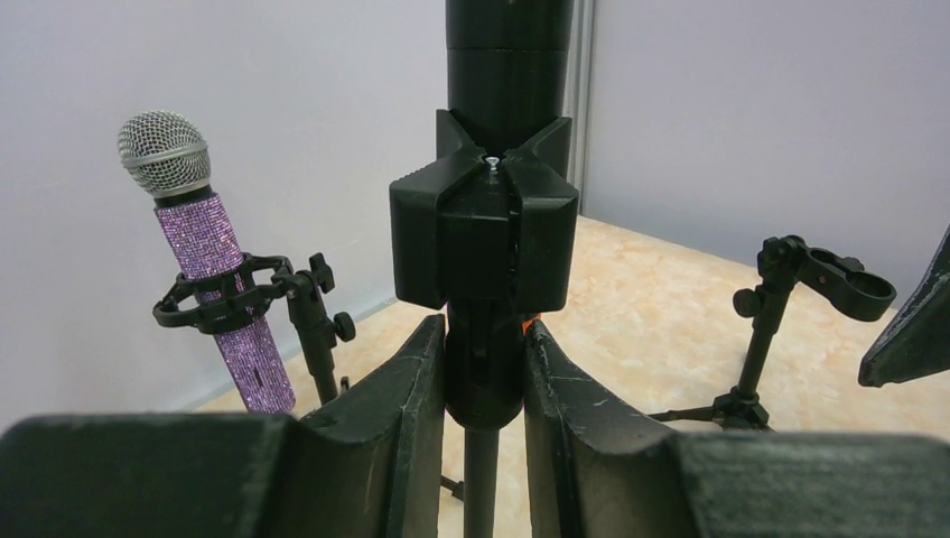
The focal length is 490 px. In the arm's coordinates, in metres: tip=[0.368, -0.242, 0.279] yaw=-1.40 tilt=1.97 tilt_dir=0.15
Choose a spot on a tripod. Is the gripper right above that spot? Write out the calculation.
Tripod: pixel (859, 291)
Where the gripper would land: (482, 332)
Offset right in the image ~ 0.228 m
Offset up in the image ~ 0.134 m
Image right, in the arm's axes = (cos(yaw), sin(yaw)) = (cos(-1.40), sin(-1.40)) = (0.170, -0.985)
Image up, in the arm's axes = (-sin(yaw), cos(yaw)) = (0.985, 0.170)
Move = offset right * image right + offset up * image up = 0.228 * (0.170, -0.985) + 0.134 * (0.985, 0.170) = (0.171, -0.202) m
Target = tip + move = (0.368, -0.242) + (0.171, -0.202) = (0.539, -0.444) m
Length of the move = sqrt(0.171**2 + (-0.202)**2) = 0.265 m
Lined up (within 0.02 m)? 0.265 >= 0.02, so no
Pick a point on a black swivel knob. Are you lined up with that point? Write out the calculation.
Black swivel knob: pixel (344, 327)
Where the gripper would land: (482, 332)
Offset right in the image ~ -0.107 m
Offset up in the image ~ 0.165 m
Image right, in the arm's axes = (cos(yaw), sin(yaw)) = (cos(-1.40), sin(-1.40)) = (0.170, -0.985)
Image up, in the arm's axes = (-sin(yaw), cos(yaw)) = (0.985, 0.170)
Move = offset right * image right + offset up * image up = -0.107 * (0.170, -0.985) + 0.165 * (0.985, 0.170) = (0.144, 0.133) m
Target = tip + move = (0.368, -0.242) + (0.144, 0.133) = (0.512, -0.109) m
Length of the move = sqrt(0.144**2 + 0.133**2) = 0.196 m
Lined up (within 0.02 m)? 0.196 >= 0.02, so no
